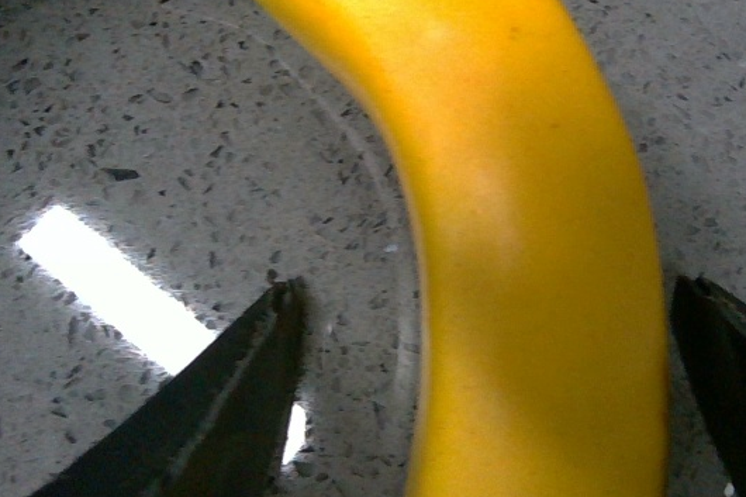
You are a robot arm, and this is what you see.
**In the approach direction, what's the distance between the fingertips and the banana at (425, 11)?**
0.6 centimeters

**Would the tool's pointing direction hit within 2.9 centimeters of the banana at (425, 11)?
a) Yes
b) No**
b)

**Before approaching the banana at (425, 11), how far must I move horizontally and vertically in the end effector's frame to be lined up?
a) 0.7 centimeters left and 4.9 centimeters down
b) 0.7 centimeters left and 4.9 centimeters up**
b)

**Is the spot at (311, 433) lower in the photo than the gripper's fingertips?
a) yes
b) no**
a)

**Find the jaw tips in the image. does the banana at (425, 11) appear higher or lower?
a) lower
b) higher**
b)

